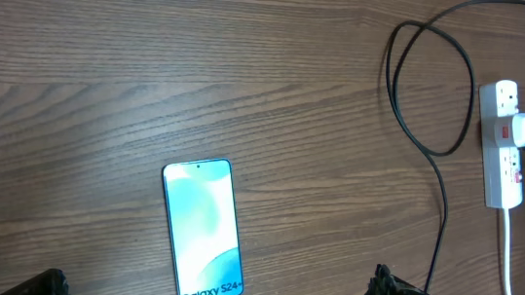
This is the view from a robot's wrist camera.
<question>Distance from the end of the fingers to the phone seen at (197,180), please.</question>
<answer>approximately 24.5 cm</answer>
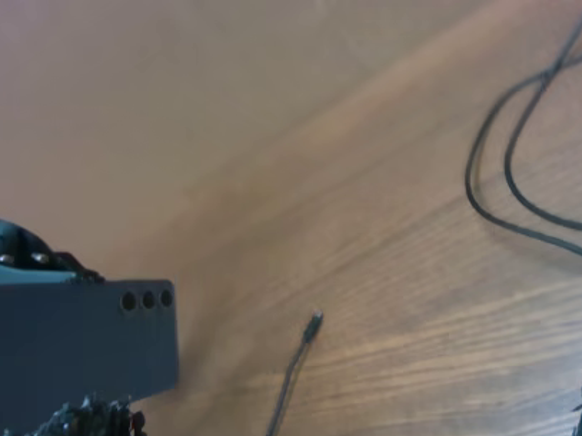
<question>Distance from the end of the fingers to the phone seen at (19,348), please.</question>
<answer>approximately 21.6 cm</answer>
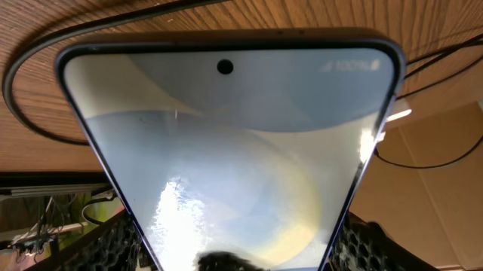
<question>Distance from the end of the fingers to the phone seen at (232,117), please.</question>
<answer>approximately 4.9 cm</answer>
